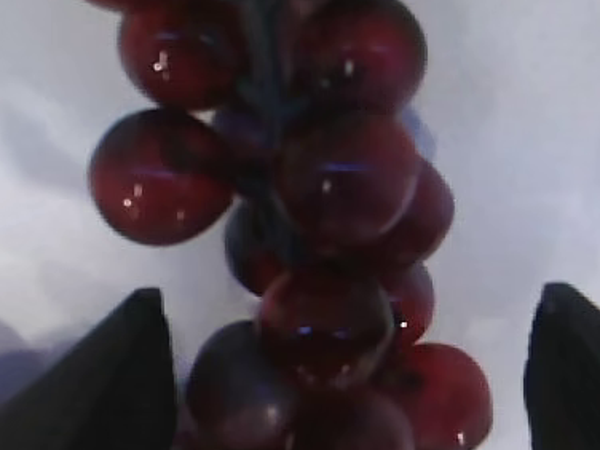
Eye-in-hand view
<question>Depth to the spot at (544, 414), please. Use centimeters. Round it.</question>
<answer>11 cm.</answer>
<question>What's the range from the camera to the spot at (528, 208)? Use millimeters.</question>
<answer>140 mm.</answer>
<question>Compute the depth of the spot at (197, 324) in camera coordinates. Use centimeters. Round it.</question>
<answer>15 cm.</answer>
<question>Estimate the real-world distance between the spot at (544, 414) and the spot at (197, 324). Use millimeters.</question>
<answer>67 mm.</answer>
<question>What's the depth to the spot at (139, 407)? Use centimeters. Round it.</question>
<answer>10 cm.</answer>
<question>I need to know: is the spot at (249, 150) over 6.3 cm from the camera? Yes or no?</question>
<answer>Yes.</answer>
